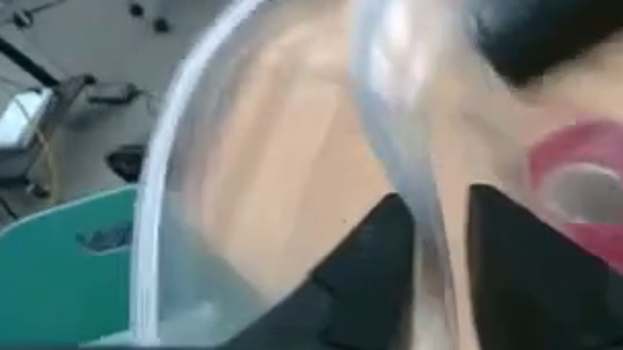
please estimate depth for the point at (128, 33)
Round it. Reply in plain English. 3.4 m from the camera.
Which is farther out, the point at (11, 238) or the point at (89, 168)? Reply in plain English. The point at (89, 168) is deeper.
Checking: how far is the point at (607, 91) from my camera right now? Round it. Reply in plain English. I'd say 0.4 m.
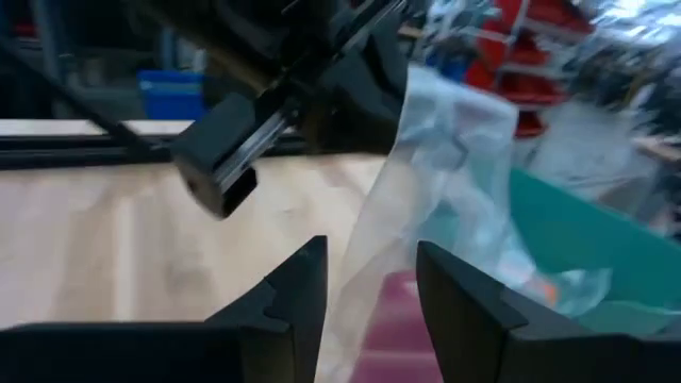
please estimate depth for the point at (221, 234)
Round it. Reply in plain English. 0.4 m from the camera.
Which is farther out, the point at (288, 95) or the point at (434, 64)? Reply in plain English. The point at (434, 64) is deeper.
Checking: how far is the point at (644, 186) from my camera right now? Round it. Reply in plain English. I'd say 2.4 m.
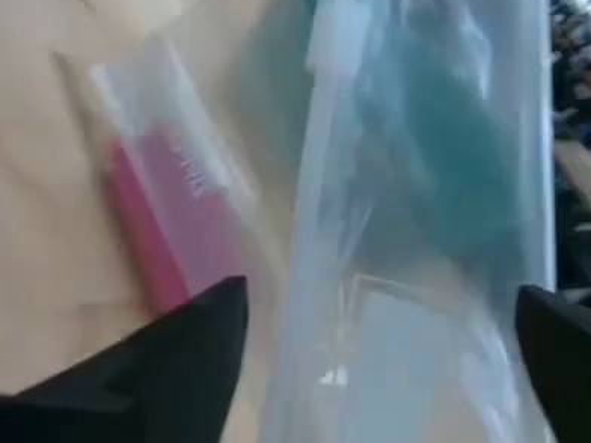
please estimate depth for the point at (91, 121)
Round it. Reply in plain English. 0.3 m from the camera.
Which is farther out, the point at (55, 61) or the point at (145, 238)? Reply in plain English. The point at (55, 61) is deeper.
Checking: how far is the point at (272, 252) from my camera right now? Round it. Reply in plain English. I'd say 0.3 m.
